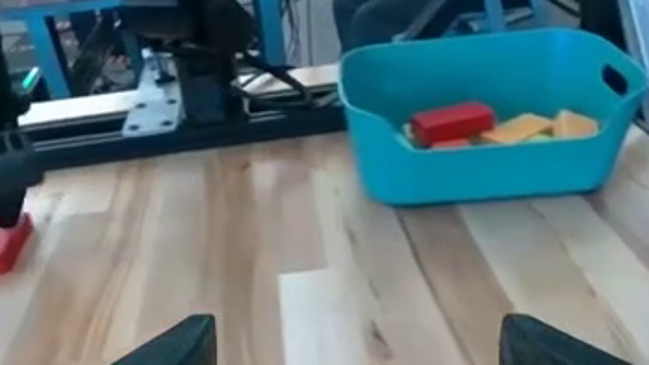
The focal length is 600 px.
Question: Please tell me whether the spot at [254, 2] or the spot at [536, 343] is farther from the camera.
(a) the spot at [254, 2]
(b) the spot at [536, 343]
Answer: a

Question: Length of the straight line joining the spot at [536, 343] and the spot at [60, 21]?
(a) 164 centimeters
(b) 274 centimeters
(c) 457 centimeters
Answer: a

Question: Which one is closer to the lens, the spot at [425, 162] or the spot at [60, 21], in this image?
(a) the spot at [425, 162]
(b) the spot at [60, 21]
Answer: a

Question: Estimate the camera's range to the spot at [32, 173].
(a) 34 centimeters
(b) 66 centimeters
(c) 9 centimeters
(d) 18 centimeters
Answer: a

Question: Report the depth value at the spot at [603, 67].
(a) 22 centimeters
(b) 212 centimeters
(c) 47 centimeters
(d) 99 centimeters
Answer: c

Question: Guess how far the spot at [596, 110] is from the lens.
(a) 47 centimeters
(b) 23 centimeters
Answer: a

